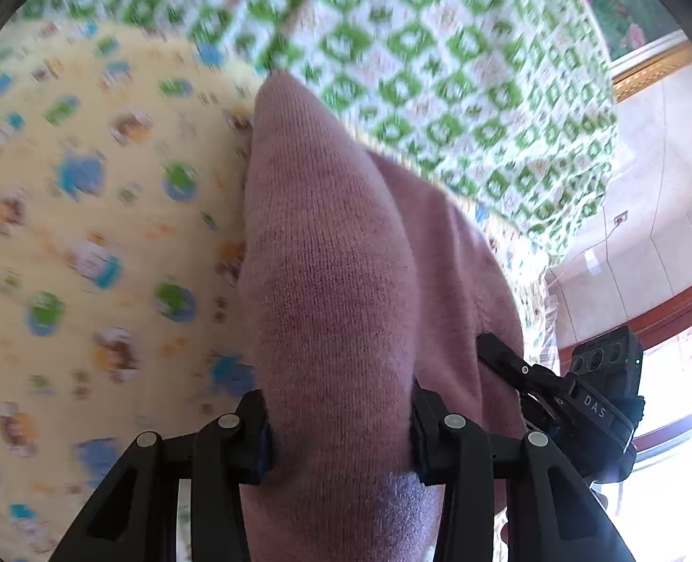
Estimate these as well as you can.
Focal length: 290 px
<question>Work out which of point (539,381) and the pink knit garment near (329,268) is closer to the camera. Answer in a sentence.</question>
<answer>Looking at point (539,381) and the pink knit garment near (329,268), the camera sits closer to the pink knit garment near (329,268).</answer>
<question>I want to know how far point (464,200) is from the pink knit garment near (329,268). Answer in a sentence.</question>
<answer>As the crow flies, point (464,200) to the pink knit garment near (329,268) is 38.2 cm.</answer>
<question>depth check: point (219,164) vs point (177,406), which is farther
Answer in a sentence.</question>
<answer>As for point (219,164) and point (177,406), the farther away is point (219,164).</answer>
